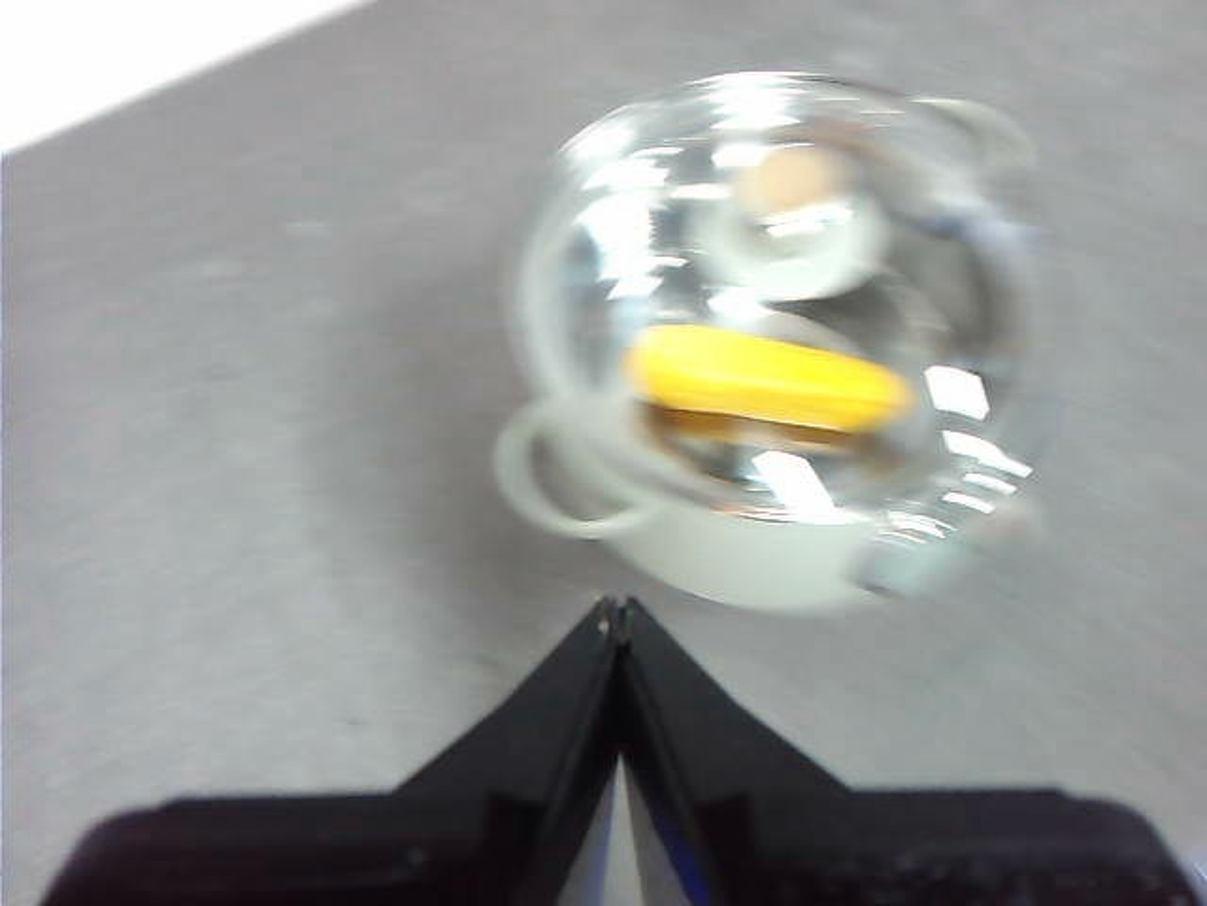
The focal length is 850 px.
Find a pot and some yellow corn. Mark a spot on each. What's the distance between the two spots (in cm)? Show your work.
Pot: pixel (755, 548), depth ≈ 36.3 cm
Yellow corn: pixel (772, 378), depth ≈ 41.8 cm
Offset in the image plane ≈ 7.9 cm
Depth offset = 41.8 - 36.3 = 5.5 cm
Total distance = sqrt(offset in the image plane^2 + depth offset^2) = sqrt(7.9^2 + 5.5^2) = 9.6 cm
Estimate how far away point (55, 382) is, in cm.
56.4
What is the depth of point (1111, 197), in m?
0.556
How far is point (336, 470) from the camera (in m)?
0.518
